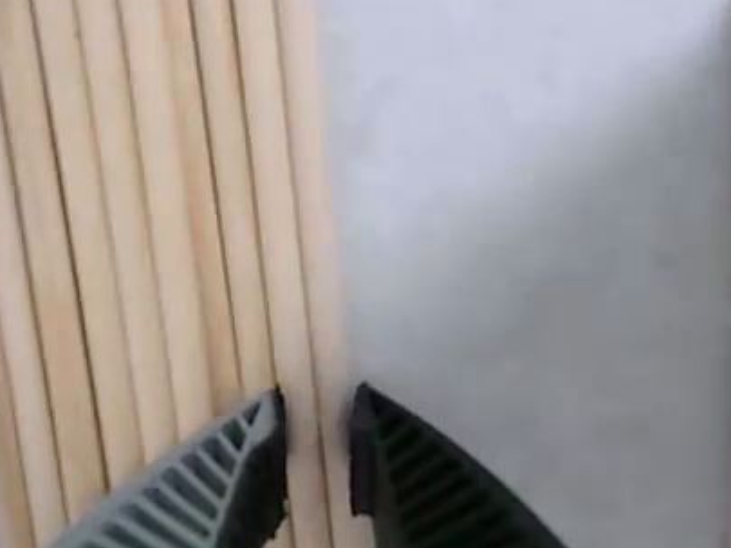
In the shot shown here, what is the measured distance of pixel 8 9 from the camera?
10.7 centimetres

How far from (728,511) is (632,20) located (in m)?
0.07

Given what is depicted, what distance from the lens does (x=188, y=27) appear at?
11.0 cm

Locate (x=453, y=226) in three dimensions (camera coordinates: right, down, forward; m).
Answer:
(0.012, -0.007, 0.116)

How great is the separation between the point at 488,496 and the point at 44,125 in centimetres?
7.8

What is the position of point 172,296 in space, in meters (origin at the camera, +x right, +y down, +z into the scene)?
(-0.028, 0.003, 0.118)

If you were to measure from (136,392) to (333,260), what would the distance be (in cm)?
3.6

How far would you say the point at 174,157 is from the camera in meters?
0.11

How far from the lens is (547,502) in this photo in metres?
0.13

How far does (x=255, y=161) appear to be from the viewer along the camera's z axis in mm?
113

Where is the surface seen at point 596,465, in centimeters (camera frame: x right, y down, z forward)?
(3.5, 2.9, 12.7)

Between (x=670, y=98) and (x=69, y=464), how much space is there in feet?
0.33

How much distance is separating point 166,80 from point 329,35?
0.075 feet

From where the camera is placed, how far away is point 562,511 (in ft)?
0.42

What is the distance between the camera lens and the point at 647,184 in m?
0.12

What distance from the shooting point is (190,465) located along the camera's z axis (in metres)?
0.11

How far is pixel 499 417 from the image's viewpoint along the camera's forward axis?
0.12 meters
